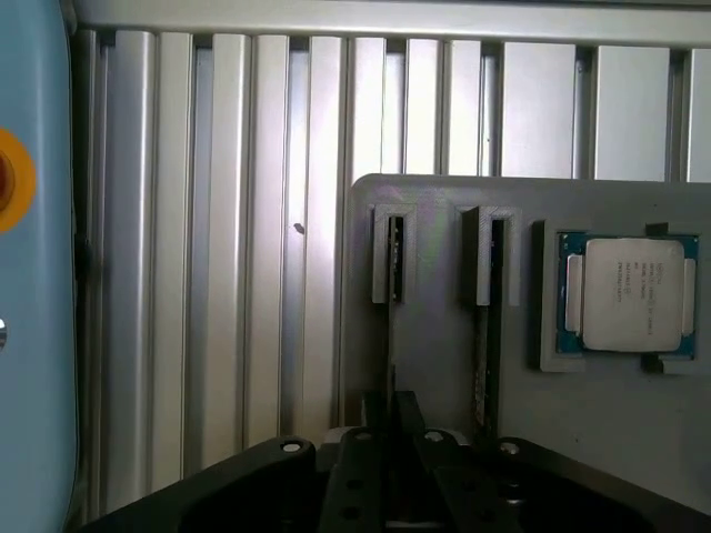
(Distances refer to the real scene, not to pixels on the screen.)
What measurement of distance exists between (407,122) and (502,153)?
0.137 feet

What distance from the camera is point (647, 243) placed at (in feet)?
0.53

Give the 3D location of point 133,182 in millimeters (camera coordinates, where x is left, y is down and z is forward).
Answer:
(92, -37, 181)

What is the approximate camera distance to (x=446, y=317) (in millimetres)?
174

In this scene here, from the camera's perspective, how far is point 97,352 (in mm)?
181

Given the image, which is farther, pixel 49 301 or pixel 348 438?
pixel 49 301

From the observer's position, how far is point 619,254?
16.1cm

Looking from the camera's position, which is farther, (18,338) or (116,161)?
(116,161)

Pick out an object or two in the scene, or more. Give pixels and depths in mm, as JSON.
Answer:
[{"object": "slatted table", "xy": [223, 279], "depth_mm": 182}, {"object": "processor chip", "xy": [628, 291], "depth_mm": 161}, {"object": "ram", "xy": [397, 289], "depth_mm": 153}, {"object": "grey holder", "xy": [433, 334], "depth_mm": 175}]

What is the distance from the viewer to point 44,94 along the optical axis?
14.1 centimetres

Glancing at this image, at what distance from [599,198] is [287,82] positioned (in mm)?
136

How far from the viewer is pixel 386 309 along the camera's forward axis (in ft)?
0.57

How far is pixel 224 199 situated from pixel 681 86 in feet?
0.66

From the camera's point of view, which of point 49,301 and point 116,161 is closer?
point 49,301

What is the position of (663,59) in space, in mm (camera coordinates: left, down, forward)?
(-130, -89, 181)

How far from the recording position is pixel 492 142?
18.3 centimetres

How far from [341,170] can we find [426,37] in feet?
0.22

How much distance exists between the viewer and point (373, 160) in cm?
18.2
